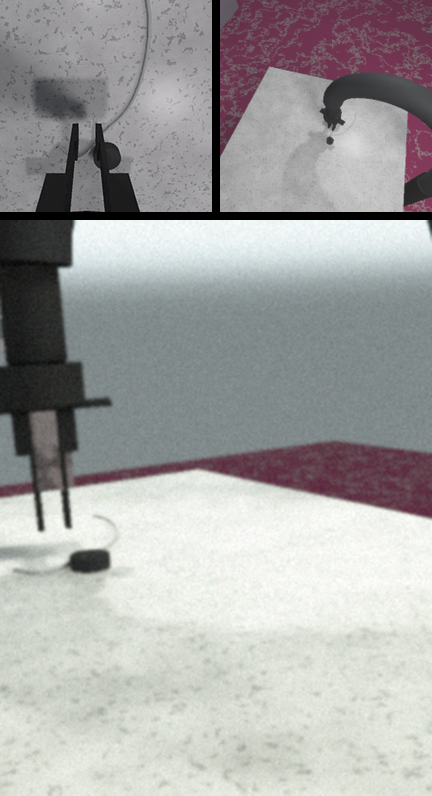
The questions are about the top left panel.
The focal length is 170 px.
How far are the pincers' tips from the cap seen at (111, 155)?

5.2 cm

